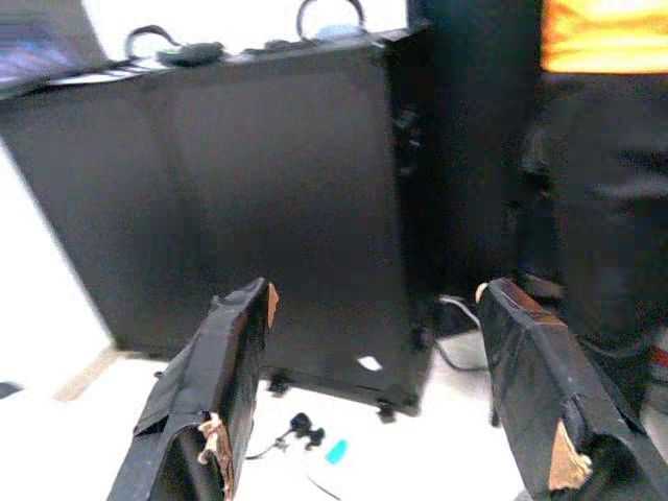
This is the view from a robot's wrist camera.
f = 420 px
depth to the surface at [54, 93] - 33.3 inches
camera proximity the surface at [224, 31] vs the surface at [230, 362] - the surface at [230, 362]
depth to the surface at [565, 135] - 19.3 inches
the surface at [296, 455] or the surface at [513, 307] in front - the surface at [513, 307]
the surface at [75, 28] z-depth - 42.3 inches
